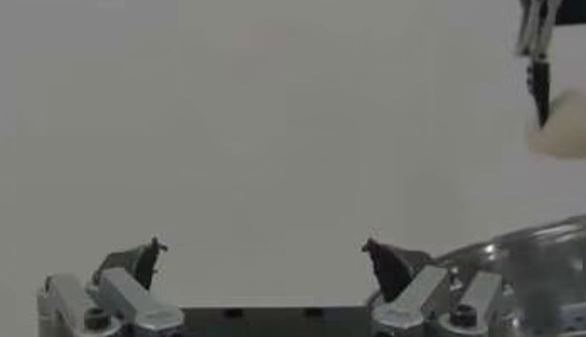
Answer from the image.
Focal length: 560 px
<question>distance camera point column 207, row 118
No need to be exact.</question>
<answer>That's 61 centimeters.</answer>
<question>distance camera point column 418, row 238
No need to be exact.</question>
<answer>That's 69 centimeters.</answer>
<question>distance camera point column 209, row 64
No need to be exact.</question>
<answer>That's 60 centimeters.</answer>
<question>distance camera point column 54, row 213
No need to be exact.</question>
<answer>That's 56 centimeters.</answer>
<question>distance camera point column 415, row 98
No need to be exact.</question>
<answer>That's 68 centimeters.</answer>
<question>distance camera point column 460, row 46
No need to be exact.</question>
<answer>That's 69 centimeters.</answer>
